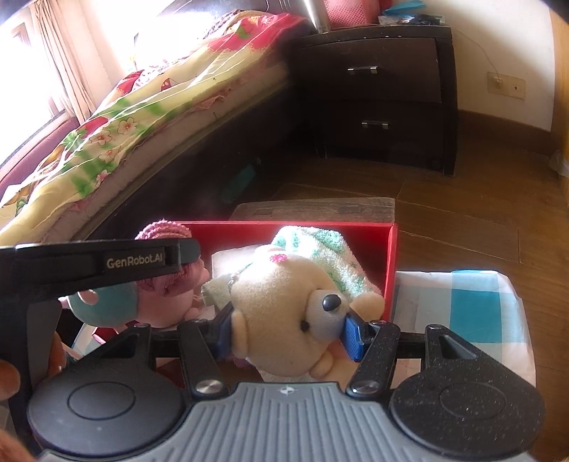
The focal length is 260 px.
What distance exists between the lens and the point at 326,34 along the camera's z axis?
1.963ft

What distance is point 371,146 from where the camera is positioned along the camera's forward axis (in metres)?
0.832

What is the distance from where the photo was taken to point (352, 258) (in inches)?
8.22

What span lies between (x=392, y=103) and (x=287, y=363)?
2.608 ft

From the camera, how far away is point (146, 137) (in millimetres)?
468

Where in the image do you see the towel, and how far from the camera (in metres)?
(320,252), 0.208 metres

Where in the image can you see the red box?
(389, 256)

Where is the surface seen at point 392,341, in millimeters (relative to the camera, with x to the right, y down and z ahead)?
(35, 32, 80)

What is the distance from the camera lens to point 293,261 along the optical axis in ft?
0.432

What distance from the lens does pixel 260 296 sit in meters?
0.117

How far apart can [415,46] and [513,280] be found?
2.055 ft

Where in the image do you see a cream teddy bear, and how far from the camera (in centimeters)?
(284, 320), 11.4 centimeters

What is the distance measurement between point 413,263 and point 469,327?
39.7 centimetres

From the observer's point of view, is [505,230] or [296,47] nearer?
[505,230]

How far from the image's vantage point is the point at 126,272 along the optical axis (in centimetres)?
9.6

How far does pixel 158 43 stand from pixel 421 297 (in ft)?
6.750

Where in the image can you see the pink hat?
(166, 277)

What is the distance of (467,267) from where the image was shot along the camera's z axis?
0.504 metres

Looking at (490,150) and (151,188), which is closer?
(151,188)

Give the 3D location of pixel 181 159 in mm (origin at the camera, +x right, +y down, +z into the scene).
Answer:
(-251, -209, 571)

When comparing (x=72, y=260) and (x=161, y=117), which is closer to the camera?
(x=72, y=260)
